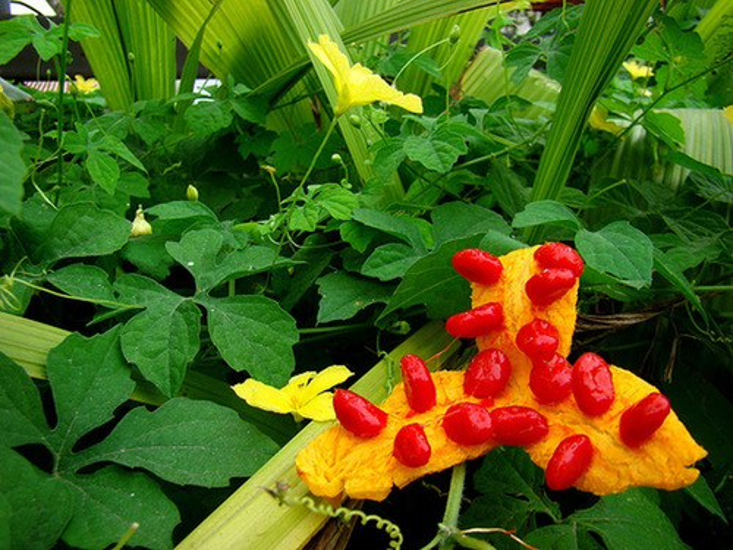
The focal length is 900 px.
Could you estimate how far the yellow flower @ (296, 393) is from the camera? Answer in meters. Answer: 0.218m
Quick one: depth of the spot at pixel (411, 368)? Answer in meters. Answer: 0.207m
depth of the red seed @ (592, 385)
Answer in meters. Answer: 0.194m
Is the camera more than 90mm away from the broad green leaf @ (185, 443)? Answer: yep
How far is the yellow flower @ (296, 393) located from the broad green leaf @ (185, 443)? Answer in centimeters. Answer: 3.0cm
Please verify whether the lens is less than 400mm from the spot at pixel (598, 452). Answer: yep
